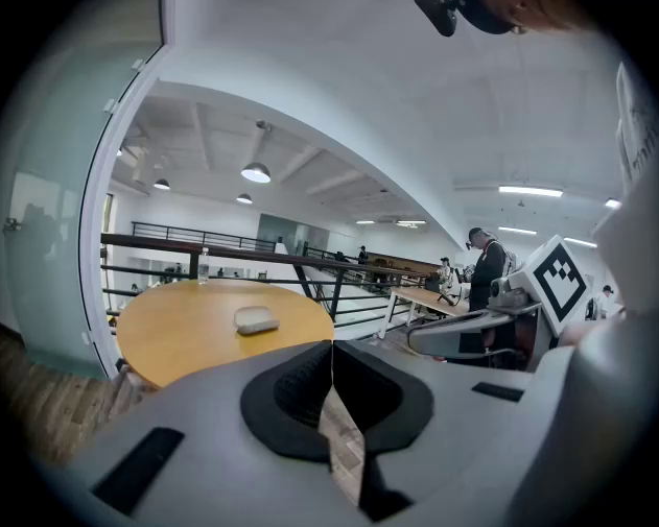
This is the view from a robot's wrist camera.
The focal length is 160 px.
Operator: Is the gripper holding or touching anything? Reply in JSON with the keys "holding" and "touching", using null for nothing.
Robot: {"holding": null, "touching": null}
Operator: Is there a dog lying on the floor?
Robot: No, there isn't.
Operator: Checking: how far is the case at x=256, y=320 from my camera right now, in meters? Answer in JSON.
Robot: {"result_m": 0.54}
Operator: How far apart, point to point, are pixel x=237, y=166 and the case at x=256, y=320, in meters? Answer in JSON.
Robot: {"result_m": 6.04}
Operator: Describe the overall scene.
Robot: This is a bright indoor space with white walls, hanging lamps and dark railings, seen past a gripper with dark jaws. A round yellow-orange table stands nearby with a clear bottle and a small pale object on it. Several people are further back on the right, near a long table.
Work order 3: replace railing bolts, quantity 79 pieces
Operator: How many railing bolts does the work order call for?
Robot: The work order calls for 79 pieces.
